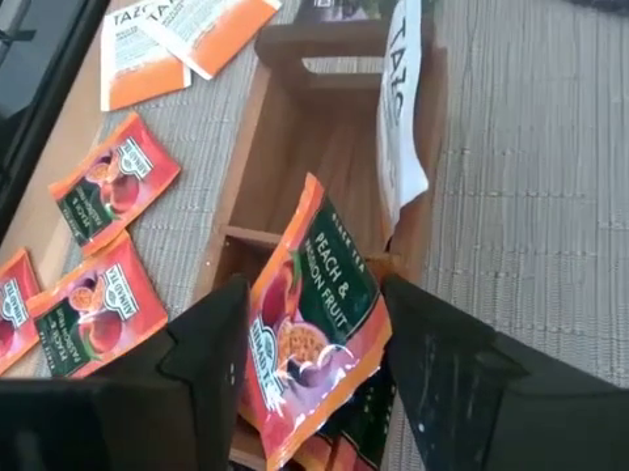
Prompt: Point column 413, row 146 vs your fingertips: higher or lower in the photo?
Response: higher

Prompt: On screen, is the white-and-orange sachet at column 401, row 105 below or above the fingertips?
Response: above

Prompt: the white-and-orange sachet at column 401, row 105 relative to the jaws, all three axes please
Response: 2 cm right, 5 cm up and 2 cm forward

